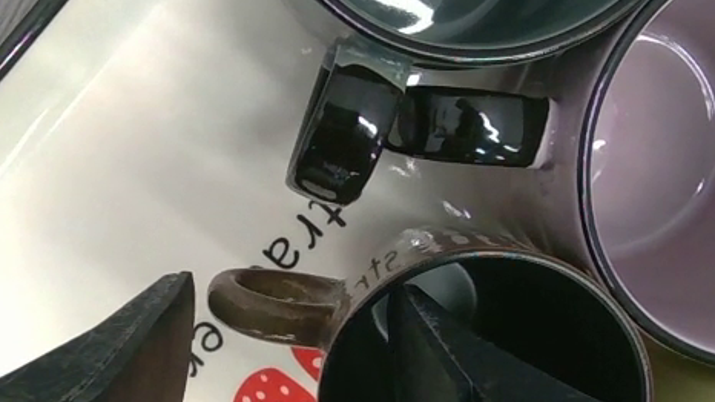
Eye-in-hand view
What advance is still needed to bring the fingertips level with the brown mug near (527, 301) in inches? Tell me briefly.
Around 0.4 inches to go.
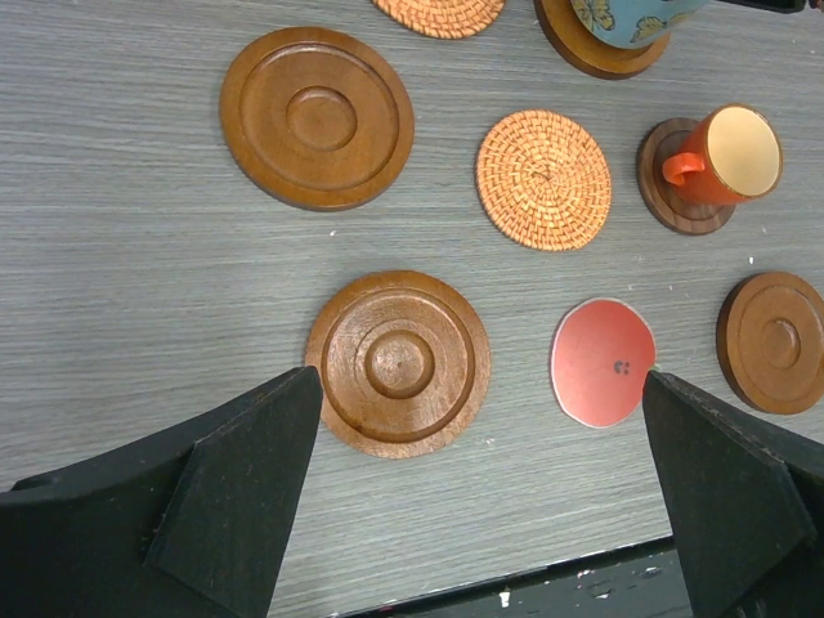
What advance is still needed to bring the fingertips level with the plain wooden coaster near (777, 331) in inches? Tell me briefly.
Around 7.0 inches to go.
